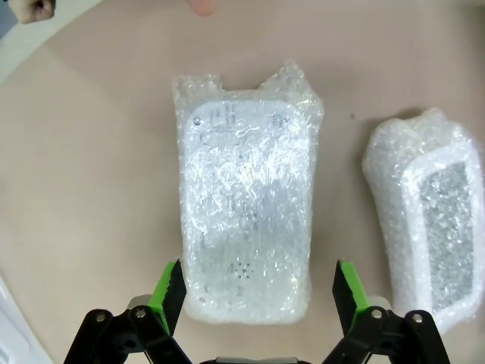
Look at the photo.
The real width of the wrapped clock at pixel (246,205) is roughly 76 millimeters.
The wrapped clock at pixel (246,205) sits 152 millimeters from the camera.
